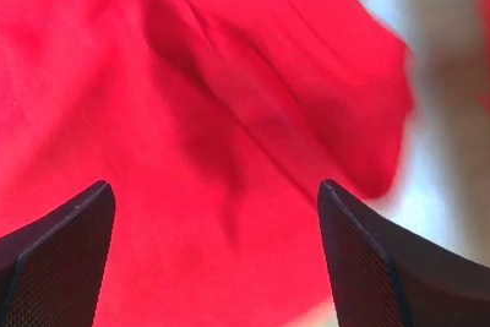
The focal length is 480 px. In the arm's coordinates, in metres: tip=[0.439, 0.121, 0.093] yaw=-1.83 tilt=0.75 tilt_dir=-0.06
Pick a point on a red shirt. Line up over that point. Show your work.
Red shirt: pixel (205, 77)
Where the gripper would land: (249, 147)
Gap right in the image ≈ -0.019 m
Gap up in the image ≈ 0.033 m
Image right, in the arm's axes = (cos(yaw), sin(yaw)) = (cos(-1.83), sin(-1.83)) = (-0.256, -0.967)
Image up, in the arm's axes = (-sin(yaw), cos(yaw)) = (0.967, -0.256)
Move = gap right × image right + gap up × image up = -0.019 × (-0.256, -0.967) + 0.033 × (0.967, -0.256) = (0.037, 0.010) m
New position = tip + move = (0.439, 0.121) + (0.037, 0.010) = (0.476, 0.131) m
Length of the move = √(0.037² + 0.010²) = 0.038 m
Lined up before moving (within 0.02 m)? 0.038 ≥ 0.02, so no
